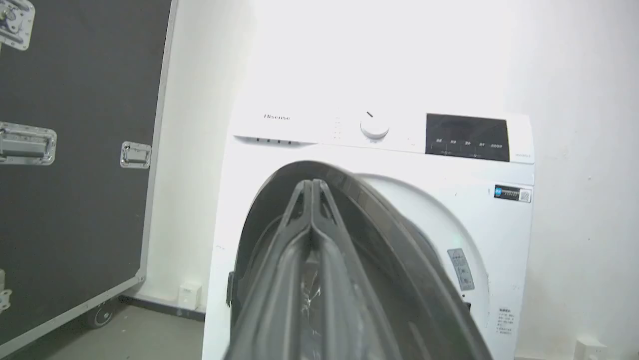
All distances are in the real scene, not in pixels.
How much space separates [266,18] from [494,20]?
3.122 feet

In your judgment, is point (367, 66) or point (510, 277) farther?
point (367, 66)

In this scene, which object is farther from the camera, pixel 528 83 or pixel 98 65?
pixel 528 83

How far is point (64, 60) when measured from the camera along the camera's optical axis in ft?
2.28

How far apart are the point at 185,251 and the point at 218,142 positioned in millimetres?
520

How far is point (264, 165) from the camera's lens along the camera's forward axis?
49.0 cm

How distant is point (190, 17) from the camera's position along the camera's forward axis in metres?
1.12

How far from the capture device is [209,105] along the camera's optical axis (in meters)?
1.10

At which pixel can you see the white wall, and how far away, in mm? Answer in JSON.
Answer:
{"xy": [399, 49], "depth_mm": 990}

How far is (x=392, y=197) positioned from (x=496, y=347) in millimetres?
331

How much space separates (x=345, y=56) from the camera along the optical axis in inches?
40.14

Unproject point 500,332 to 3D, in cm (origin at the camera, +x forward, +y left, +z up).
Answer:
(42.8, -33.5, -28.9)

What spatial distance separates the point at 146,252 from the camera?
1119 millimetres

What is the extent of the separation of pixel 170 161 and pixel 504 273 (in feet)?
4.12

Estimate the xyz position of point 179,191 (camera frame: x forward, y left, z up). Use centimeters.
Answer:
(111.5, 63.3, -7.9)

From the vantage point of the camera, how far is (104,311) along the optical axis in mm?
978

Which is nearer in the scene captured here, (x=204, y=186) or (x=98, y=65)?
(x=98, y=65)

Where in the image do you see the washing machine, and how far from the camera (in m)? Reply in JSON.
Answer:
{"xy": [439, 200], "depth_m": 0.446}

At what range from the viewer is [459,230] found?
453mm
